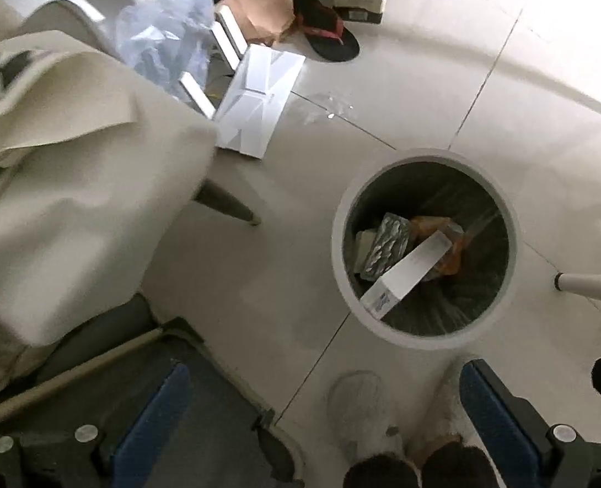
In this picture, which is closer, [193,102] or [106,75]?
[106,75]

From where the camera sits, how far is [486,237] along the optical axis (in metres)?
0.442

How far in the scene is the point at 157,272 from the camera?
0.708 meters

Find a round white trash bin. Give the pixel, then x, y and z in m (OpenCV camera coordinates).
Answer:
(504, 291), at (0.267, 0.060, 0.378)

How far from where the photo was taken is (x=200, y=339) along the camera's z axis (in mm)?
680

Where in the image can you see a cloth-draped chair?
(33,200)

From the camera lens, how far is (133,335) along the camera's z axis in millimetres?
538

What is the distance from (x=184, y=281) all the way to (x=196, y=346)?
14.4 cm

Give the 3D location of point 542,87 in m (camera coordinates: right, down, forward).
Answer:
(0.608, -0.419, 0.627)

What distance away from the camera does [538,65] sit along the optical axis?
629 mm

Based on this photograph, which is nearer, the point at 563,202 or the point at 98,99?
the point at 98,99

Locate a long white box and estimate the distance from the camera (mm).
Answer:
(408,271), 411 mm

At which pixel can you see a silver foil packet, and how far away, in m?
(389, 244), 0.529 m

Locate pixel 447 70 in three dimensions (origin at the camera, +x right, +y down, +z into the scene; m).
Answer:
(0.335, -0.416, 0.657)

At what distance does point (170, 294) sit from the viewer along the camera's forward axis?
702mm

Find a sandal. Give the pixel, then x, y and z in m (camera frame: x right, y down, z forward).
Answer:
(326, 34), at (0.050, -0.481, 0.659)

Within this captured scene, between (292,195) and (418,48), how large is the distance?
1.548 feet

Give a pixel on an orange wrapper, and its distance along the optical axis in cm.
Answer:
[452, 264], 52.6 cm

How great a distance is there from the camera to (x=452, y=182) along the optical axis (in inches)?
16.98

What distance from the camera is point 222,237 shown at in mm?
694

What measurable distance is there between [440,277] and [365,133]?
0.336 metres

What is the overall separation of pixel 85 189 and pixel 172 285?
0.514 metres

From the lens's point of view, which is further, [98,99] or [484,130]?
[484,130]
